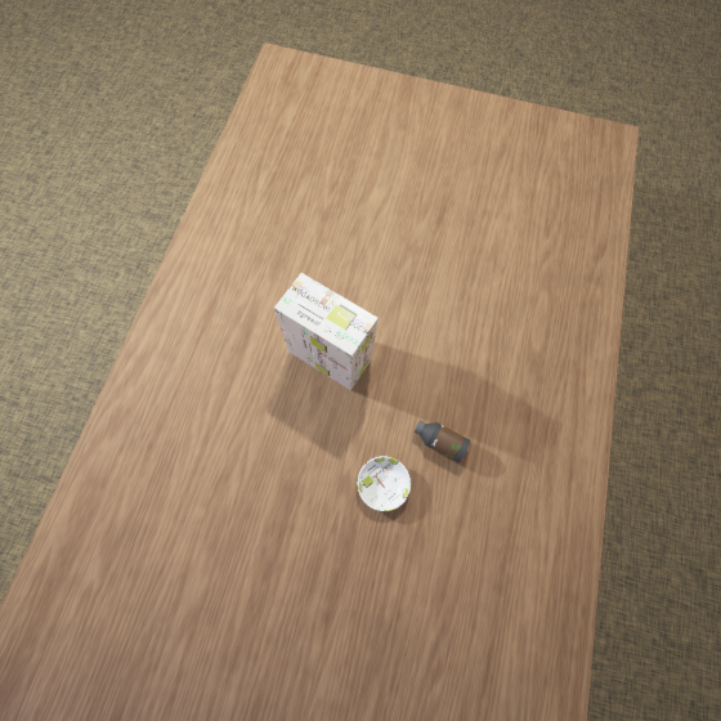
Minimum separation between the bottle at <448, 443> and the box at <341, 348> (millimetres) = 172
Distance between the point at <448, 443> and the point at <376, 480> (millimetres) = 179
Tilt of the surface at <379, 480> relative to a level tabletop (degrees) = 0
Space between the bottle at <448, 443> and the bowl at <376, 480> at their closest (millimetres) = 68
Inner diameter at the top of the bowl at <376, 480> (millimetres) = 110
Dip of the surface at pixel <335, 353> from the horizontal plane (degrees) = 89
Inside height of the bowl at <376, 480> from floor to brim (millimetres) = 30
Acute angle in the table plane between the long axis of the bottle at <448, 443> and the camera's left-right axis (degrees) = 29
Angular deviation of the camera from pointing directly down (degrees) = 19
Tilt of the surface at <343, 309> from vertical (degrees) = 90
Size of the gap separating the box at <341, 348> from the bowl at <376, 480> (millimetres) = 168
